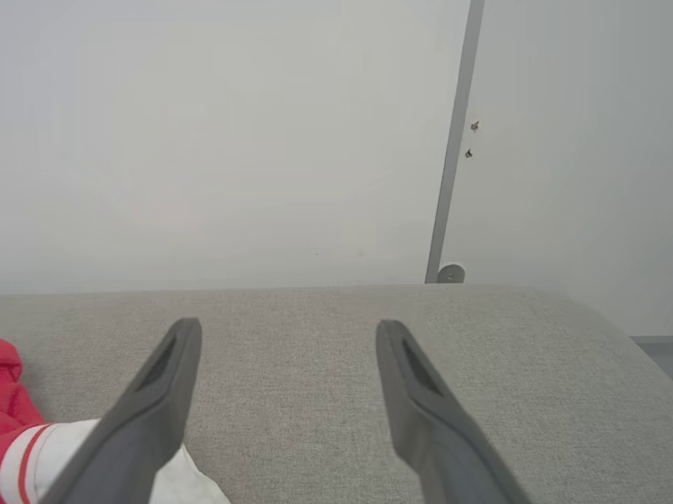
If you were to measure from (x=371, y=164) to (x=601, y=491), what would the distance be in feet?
1.35

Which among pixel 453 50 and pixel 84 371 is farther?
pixel 453 50

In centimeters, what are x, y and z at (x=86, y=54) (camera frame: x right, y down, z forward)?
(-28.5, -22.7, 47.7)

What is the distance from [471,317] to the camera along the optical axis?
1.463 feet

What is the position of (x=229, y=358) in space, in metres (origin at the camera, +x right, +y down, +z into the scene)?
(-0.089, 0.089, 0.362)

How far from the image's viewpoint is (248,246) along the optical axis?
620 millimetres

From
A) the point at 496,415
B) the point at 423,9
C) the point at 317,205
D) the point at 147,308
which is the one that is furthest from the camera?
the point at 317,205

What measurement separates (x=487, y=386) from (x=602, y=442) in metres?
0.08

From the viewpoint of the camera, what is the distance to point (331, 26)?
0.50m

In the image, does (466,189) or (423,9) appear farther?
(466,189)

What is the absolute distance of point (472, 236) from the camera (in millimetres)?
725

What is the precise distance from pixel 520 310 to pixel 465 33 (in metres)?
0.32

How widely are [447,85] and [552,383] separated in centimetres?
35.5

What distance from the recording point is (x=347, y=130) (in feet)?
1.84

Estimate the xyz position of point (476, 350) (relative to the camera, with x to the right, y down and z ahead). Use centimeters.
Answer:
(11.9, 8.5, 39.9)

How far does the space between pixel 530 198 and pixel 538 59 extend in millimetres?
198

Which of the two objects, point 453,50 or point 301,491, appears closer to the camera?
point 301,491

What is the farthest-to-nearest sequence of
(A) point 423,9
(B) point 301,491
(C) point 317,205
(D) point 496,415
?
(C) point 317,205
(A) point 423,9
(D) point 496,415
(B) point 301,491

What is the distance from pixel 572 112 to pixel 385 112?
0.28 meters

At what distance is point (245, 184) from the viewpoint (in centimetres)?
57.6

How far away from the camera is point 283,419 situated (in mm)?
312

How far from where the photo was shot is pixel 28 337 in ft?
1.23

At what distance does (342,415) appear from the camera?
1.049ft
